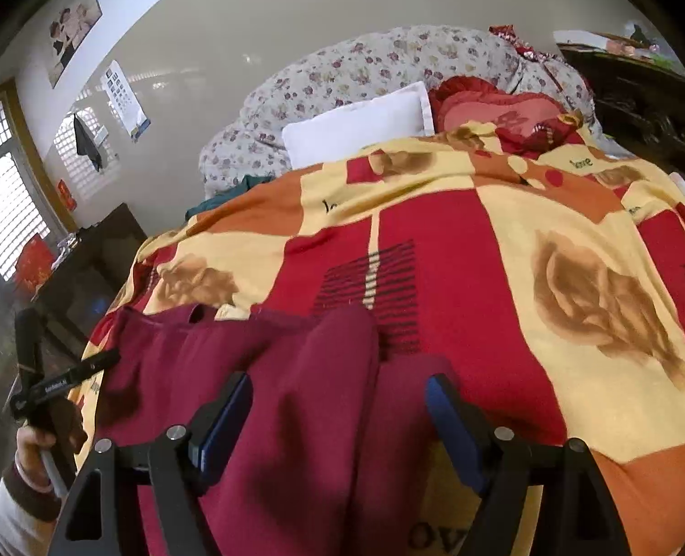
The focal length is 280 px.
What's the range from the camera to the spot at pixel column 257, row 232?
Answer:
~16.4 inches
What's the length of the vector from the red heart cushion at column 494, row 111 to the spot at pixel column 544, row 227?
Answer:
~18.9 inches
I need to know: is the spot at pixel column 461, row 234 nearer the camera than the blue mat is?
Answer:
The camera can't see the blue mat from here.
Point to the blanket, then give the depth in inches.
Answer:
column 503, row 270, 8.5 inches
